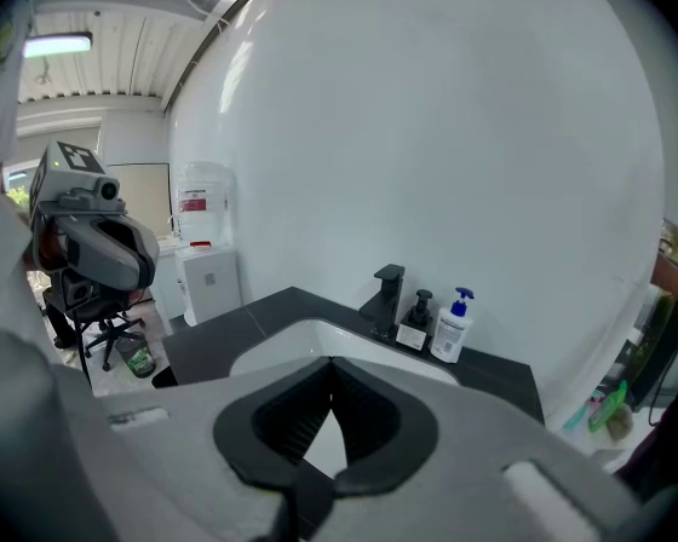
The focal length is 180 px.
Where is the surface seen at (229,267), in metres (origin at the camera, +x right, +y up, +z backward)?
(-0.582, 0.013, -0.883)

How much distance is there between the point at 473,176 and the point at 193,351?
728mm

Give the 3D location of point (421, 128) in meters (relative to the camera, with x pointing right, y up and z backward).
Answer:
(0.196, 0.328, -0.340)

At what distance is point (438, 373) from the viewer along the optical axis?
1.145 feet

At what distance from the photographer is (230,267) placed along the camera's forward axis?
2.918 feet

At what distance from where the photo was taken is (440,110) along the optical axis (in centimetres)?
30.3

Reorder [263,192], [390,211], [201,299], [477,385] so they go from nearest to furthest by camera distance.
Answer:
1. [477,385]
2. [390,211]
3. [263,192]
4. [201,299]

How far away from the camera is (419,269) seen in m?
0.433

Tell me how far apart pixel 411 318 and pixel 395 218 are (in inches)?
9.57

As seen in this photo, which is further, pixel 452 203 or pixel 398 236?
pixel 398 236

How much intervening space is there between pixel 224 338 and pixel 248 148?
0.786 m

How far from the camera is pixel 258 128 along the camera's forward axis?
0.617 meters

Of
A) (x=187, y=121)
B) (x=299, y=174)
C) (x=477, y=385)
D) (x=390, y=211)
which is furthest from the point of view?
(x=187, y=121)

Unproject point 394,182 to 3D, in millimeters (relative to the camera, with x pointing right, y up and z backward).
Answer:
(137, 217, -412)

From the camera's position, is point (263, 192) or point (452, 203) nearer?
point (452, 203)

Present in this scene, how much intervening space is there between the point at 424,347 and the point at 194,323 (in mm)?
1064

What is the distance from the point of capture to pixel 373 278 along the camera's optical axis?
51.1cm

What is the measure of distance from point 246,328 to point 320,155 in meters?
0.545

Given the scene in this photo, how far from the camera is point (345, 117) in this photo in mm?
426

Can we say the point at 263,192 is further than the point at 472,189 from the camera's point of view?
Yes

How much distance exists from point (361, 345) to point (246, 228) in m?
0.728

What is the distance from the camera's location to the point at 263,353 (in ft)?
1.284

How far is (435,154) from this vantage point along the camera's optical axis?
34.4cm
